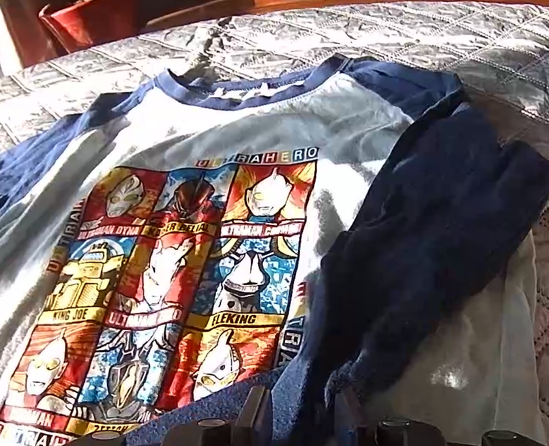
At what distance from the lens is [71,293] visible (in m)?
0.281

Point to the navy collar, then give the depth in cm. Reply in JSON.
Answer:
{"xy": [241, 96], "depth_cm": 40.9}

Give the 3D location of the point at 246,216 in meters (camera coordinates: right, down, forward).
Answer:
(-0.017, -0.004, 0.302)

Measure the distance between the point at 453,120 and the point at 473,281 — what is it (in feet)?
0.401

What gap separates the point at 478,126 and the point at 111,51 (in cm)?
46.3

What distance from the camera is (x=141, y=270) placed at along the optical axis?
28.8 centimetres

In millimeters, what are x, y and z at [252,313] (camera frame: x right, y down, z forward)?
(-11, 46, 247)

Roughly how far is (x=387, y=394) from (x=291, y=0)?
94.7 cm

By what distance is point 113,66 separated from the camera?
20.61 inches

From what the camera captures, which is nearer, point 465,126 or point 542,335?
point 542,335

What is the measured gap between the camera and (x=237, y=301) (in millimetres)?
255

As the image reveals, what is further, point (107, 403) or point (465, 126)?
point (465, 126)

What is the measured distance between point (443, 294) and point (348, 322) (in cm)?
5.0

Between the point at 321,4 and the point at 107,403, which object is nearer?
the point at 107,403

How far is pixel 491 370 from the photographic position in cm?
19.7

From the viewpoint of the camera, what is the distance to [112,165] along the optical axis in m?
0.372

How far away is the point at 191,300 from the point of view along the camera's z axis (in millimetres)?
260

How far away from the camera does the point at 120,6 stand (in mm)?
1026
